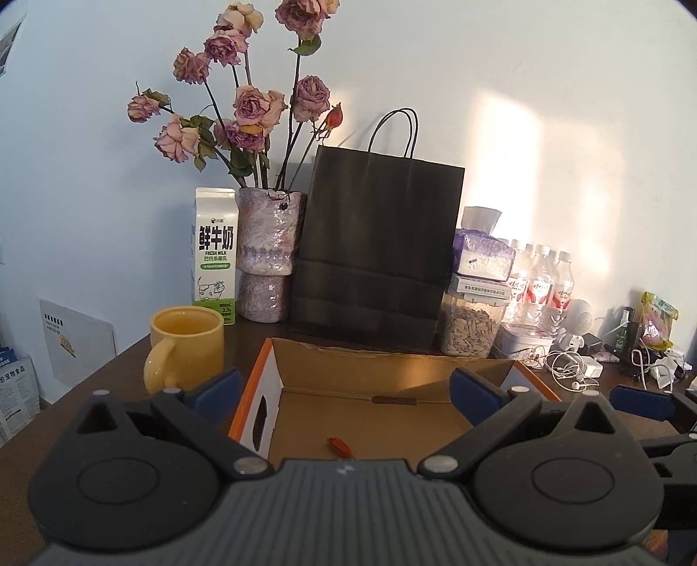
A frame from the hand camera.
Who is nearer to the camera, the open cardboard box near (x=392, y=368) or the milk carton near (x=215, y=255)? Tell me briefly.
It's the open cardboard box.
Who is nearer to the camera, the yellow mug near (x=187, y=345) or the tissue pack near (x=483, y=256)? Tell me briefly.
It's the yellow mug.
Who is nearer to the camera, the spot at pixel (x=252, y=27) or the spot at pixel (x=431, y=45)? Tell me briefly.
It's the spot at pixel (x=252, y=27).
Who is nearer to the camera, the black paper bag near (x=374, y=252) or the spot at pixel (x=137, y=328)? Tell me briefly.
It's the black paper bag near (x=374, y=252).
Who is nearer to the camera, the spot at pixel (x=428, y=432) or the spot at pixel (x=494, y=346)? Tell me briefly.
It's the spot at pixel (x=428, y=432).
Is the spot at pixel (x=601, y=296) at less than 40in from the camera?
Yes.
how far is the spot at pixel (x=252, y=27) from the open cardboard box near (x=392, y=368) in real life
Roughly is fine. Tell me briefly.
roughly 22in
